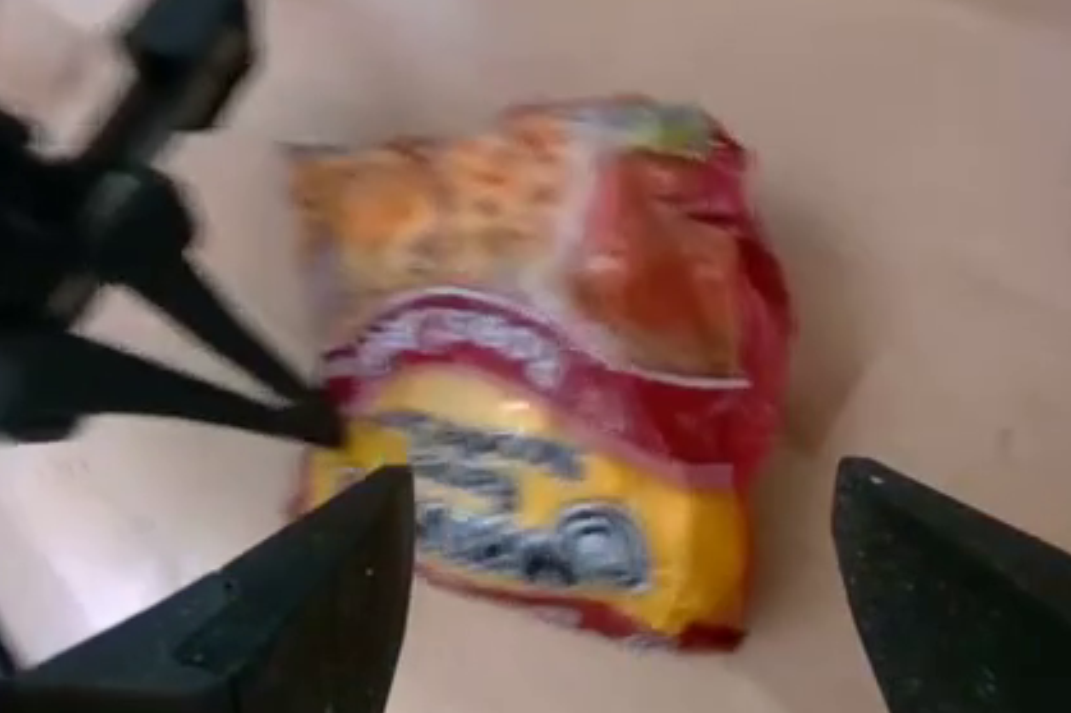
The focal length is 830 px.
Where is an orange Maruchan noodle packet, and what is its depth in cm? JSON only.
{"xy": [553, 297], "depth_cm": 17.4}
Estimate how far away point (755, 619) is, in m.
0.178
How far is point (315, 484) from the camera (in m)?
0.235
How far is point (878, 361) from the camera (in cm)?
16.9
